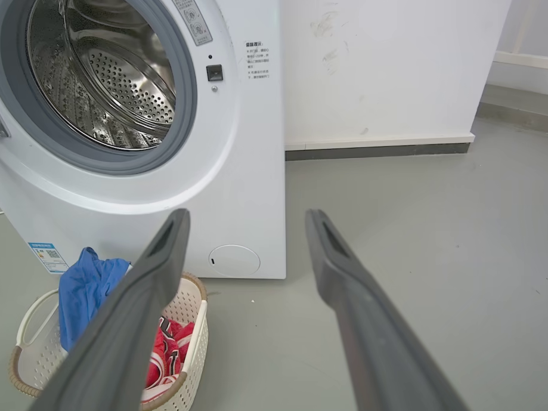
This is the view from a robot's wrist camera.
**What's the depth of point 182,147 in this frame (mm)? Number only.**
496

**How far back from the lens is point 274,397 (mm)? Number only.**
523

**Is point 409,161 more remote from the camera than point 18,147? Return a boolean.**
true

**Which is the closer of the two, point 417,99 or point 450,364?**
point 450,364

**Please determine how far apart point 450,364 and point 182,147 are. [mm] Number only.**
621

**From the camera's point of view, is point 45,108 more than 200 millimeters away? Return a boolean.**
true

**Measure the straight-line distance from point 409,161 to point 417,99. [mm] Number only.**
213

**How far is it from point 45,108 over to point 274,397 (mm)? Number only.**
675

